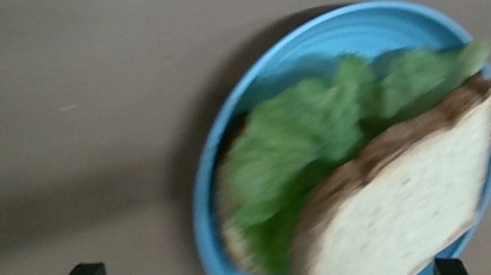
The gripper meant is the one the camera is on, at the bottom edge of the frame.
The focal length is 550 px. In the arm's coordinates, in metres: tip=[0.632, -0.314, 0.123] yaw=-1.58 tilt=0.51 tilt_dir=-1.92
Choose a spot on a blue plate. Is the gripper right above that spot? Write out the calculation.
Blue plate: pixel (368, 30)
Where the gripper would land: (166, 134)
Offset right in the picture ≈ 0.115 m
Offset up in the picture ≈ 0.043 m
Picture right, in the arm's axes = (cos(yaw), sin(yaw)) = (cos(-1.58), sin(-1.58)) = (-0.009, -1.000)
Picture up, in the arm's axes = (-sin(yaw), cos(yaw)) = (1.000, -0.009)
Move = offset right × picture right + offset up × picture up = 0.115 × (-0.009, -1.000) + 0.043 × (1.000, -0.009) = (0.042, -0.115) m
New position = tip + move = (0.632, -0.314) + (0.042, -0.115) = (0.674, -0.429) m
Distance to move = √(0.042² + (-0.115)²) = 0.122 m
Lined up (within 0.02 m)? 0.122 ≥ 0.02, so no
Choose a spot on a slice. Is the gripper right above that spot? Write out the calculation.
Slice: pixel (399, 201)
Where the gripper would land: (166, 134)
Offset right in the picture ≈ 0.097 m
Offset up in the picture ≈ -0.034 m
Picture right, in the arm's axes = (cos(yaw), sin(yaw)) = (cos(-1.58), sin(-1.58)) = (-0.009, -1.000)
Picture up, in the arm's axes = (-sin(yaw), cos(yaw)) = (1.000, -0.009)
Move = offset right × picture right + offset up × picture up = 0.097 × (-0.009, -1.000) + (-0.034) × (1.000, -0.009) = (-0.035, -0.097) m
New position = tip + move = (0.632, -0.314) + (-0.035, -0.097) = (0.597, -0.411) m
Distance to move = √((-0.035)² + (-0.097)²) = 0.103 m
Lined up (within 0.02 m)? 0.103 ≥ 0.02, so no
